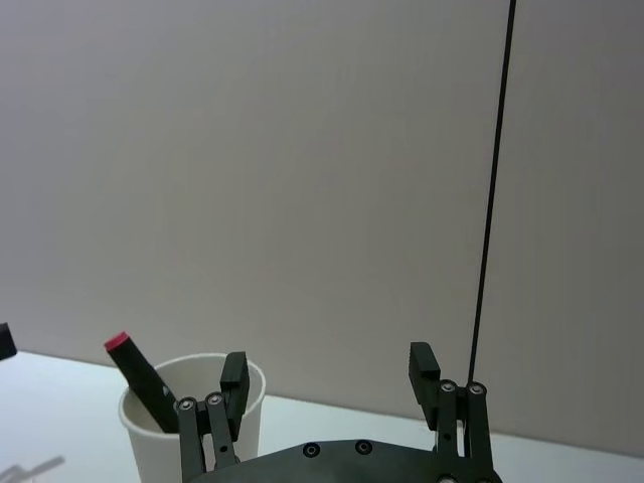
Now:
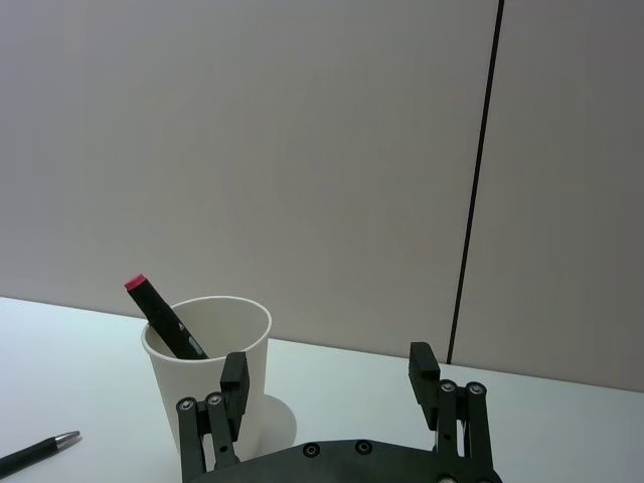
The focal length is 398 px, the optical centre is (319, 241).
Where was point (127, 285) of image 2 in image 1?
[107, 344]
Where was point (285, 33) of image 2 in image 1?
[284, 77]
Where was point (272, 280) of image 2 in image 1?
[271, 331]
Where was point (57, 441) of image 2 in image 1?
out of view
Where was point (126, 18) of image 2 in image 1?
[125, 65]
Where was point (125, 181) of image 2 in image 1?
[119, 227]
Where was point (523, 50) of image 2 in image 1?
[532, 91]
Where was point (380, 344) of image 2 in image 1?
[389, 402]
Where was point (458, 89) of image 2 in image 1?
[465, 130]
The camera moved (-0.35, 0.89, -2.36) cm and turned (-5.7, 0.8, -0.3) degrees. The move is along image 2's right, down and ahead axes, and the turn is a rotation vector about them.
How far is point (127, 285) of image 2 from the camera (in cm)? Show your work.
In image 1: (107, 344)
Lens distortion: small
With the camera's turn undone = (107, 344) rotated by (5.7, -0.8, 0.3) degrees = (104, 302)
Parallax in x = 104 - 127 = -23 px
Pixels from centre = 104 - 319 = -215 px
Depth = (focal length * move right - pixels from centre * move ahead) / parallax = (398 * (-0.35) - (-215) * (-2.36)) / (-23) = (-139.3 - 507.4) / (-23) = -646.7 / (-23) = 28.1 cm
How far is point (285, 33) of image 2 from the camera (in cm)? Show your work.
In image 1: (284, 77)
Lens distortion: small
With the camera's turn undone = (284, 77) rotated by (5.7, -0.8, 0.3) degrees = (278, 28)
Parallax in x = 278 - 285 = -7 px, too small to triangulate
Depth ≈ 35.1 cm
